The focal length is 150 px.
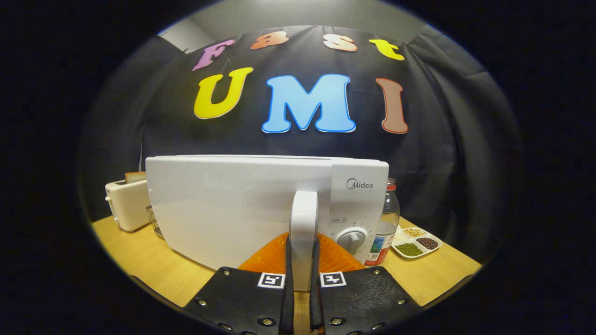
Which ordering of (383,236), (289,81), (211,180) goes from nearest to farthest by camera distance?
(211,180) → (383,236) → (289,81)

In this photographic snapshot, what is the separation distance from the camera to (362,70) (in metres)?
0.485

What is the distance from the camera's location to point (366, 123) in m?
0.507

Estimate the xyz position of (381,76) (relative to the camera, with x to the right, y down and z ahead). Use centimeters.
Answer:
(36.2, -50.8, 48.5)

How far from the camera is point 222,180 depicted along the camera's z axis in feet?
0.475

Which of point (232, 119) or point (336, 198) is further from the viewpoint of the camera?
point (232, 119)

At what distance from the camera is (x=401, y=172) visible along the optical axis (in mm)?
545

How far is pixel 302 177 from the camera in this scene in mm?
142

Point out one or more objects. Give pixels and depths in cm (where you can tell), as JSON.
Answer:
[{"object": "clear bottle", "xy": [389, 218]}, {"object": "control panel", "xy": [358, 204], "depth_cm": 16.0}, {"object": "round dial", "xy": [352, 239], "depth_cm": 15.7}, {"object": "light wooden table", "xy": [139, 251]}, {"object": "microwave door", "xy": [219, 209]}, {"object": "white divided tray", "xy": [416, 242], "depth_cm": 27.4}]

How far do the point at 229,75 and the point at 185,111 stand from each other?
29.3 centimetres

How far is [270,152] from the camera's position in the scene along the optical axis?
527 millimetres

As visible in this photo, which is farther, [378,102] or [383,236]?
[378,102]

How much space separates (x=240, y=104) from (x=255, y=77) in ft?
0.552

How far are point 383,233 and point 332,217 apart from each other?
11.6 centimetres

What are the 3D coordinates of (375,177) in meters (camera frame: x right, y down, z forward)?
(0.080, 0.006, 0.154)

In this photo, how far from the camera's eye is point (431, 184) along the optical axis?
0.525m

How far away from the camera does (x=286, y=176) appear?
0.465 feet

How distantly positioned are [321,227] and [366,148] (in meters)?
0.465
